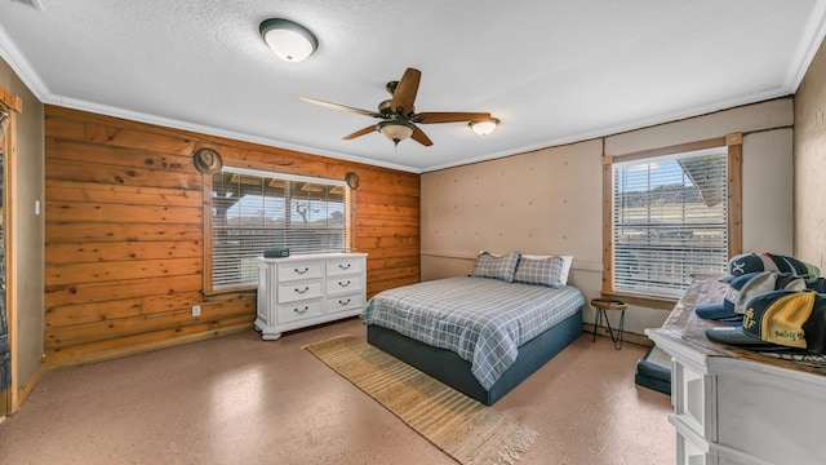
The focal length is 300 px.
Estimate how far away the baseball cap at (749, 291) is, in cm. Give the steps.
Endpoints: (697, 316), (791, 275)
True size ≈ 35.4 cm
Size in the image = √((791 - 697)² + (316 - 275)²) = 103 px
Depth = focal length · true size / size in the image = 300 · 35.4 / 103 = 103.1 cm
